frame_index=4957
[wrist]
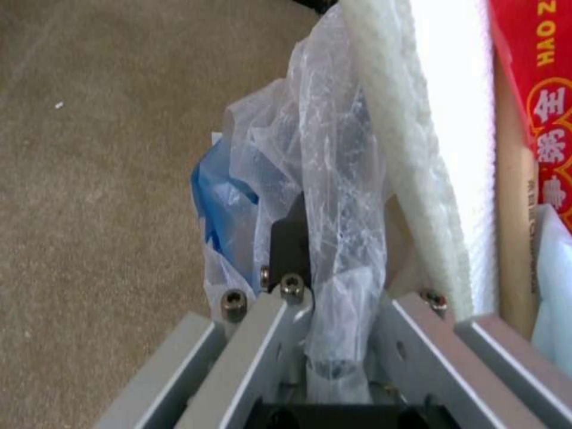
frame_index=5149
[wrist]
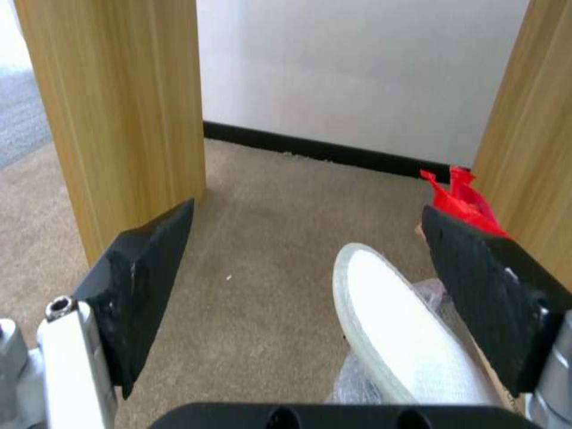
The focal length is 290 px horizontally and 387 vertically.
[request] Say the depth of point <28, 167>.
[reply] 35.5 inches
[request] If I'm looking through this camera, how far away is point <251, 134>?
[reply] 41.4 inches
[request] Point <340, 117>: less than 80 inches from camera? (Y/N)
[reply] Y
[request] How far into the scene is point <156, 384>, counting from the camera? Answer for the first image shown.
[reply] 2.6 inches
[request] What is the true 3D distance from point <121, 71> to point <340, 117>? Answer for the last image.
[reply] 26.5 inches
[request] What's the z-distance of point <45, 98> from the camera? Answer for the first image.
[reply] 20.1 inches
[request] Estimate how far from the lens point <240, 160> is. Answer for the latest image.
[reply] 39.7 inches
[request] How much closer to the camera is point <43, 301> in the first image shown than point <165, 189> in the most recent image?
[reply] 10.9 inches
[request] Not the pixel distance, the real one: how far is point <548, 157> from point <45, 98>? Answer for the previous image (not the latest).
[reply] 26.7 inches
